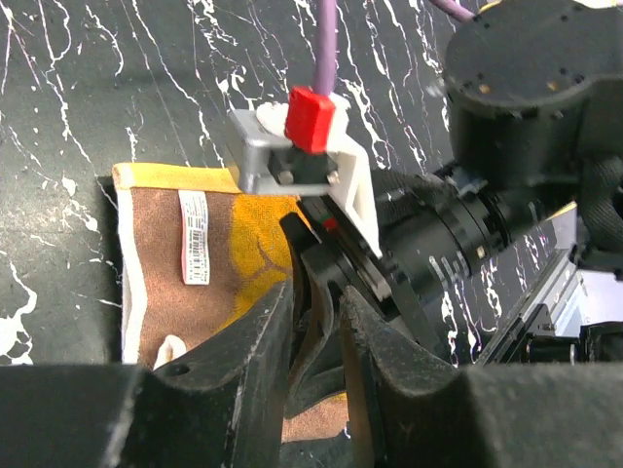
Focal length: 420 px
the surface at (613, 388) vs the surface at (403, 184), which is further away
The surface at (403, 184).
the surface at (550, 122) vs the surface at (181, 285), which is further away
The surface at (181, 285).
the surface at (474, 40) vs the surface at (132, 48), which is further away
The surface at (132, 48).
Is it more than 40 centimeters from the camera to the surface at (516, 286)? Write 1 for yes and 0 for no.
1
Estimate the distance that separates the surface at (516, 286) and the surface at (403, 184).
~43.4 centimeters.
